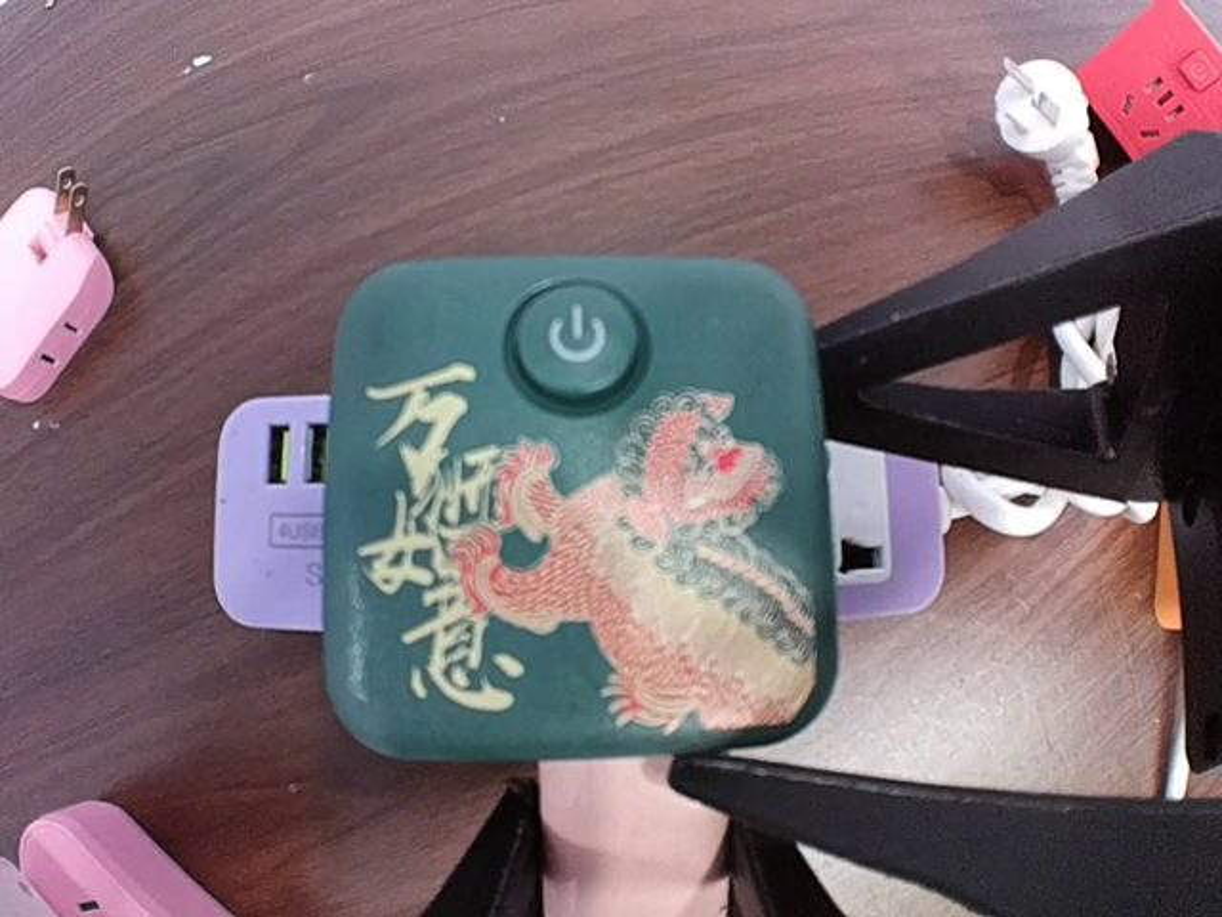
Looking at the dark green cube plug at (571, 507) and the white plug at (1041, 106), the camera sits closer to the dark green cube plug.
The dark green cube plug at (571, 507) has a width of 5.3 centimetres.
